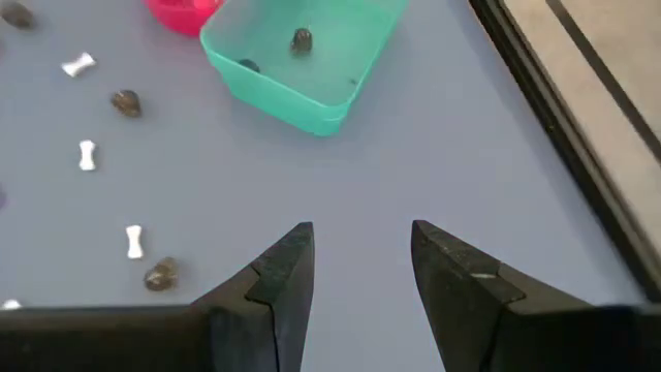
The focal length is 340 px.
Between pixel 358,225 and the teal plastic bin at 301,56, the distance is 17.5 cm.
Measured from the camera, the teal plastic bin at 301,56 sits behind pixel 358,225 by 4.8 cm.
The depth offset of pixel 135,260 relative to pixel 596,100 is -113.5 cm.
